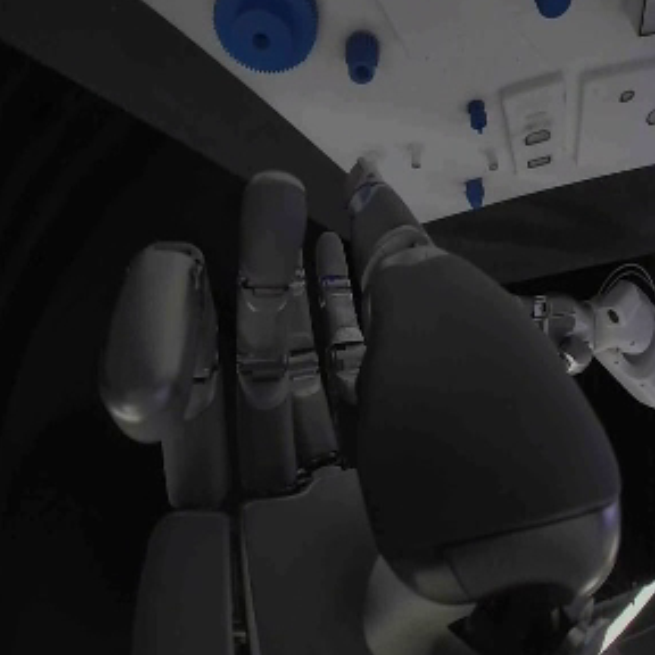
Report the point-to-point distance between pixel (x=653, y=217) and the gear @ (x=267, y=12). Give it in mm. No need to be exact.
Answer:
Around 584 mm.
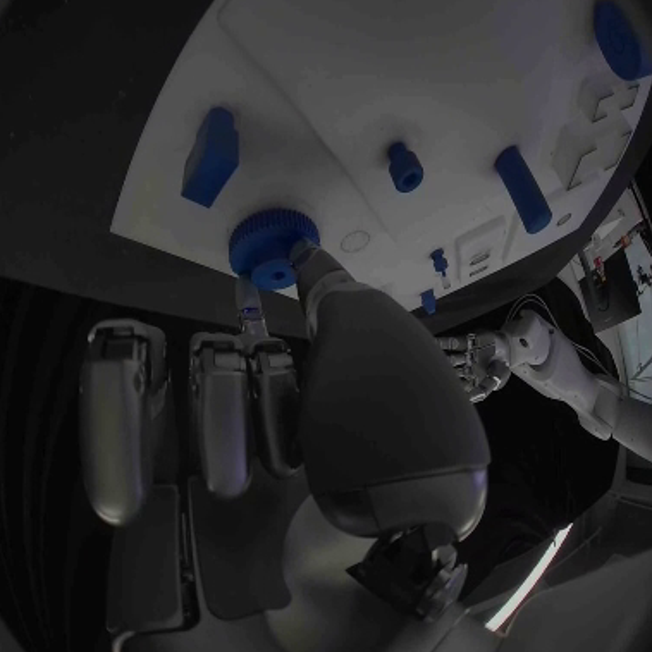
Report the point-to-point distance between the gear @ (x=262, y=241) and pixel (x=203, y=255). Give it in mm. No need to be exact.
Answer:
Around 49 mm.
